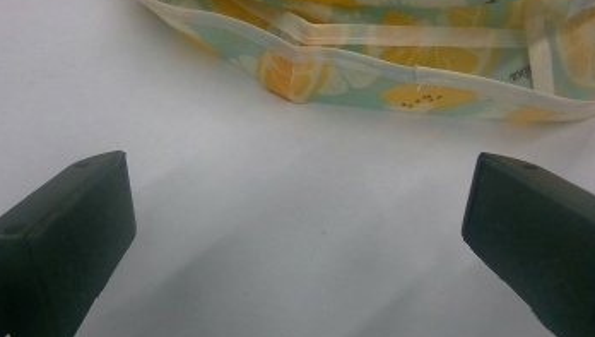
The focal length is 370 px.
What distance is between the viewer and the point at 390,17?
0.134 m

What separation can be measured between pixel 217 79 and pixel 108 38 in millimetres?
58

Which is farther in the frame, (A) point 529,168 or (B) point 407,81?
(B) point 407,81

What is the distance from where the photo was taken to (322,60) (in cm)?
12.4

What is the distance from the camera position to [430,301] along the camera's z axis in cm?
10.7

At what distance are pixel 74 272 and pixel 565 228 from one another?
0.092 m

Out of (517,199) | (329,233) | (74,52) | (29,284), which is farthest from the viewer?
(74,52)

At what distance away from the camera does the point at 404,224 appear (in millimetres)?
120

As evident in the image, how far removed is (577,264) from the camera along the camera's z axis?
0.068 metres

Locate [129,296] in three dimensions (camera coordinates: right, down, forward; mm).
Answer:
(-48, 37, 101)

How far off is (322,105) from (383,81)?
0.087ft

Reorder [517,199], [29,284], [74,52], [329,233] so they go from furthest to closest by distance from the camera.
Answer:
[74,52]
[329,233]
[517,199]
[29,284]

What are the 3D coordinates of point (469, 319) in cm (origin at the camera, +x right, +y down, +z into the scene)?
(4.8, 4.2, 10.5)

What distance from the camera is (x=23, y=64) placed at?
0.491 feet

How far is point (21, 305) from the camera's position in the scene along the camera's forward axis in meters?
0.058

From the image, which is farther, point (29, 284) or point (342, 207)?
point (342, 207)

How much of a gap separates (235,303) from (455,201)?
3.10 inches

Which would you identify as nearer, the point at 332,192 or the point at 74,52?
the point at 332,192

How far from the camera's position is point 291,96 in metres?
0.142

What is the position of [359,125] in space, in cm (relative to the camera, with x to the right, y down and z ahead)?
(2.3, -1.6, 14.1)

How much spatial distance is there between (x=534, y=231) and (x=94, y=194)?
3.56 inches

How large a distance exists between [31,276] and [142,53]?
122mm

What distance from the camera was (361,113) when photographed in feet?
0.472
